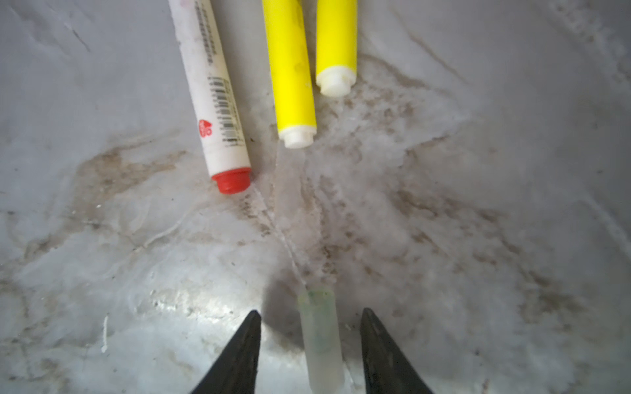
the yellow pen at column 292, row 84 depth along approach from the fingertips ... 0.03 metres.
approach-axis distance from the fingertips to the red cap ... 0.02 metres.
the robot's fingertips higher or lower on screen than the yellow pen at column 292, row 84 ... Lower.
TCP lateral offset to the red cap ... 0.03 metres left.
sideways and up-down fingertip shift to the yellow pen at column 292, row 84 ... 0.01 metres left, 0.08 metres up.
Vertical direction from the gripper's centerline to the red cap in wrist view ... Up.
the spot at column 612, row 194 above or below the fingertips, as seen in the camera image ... Above.
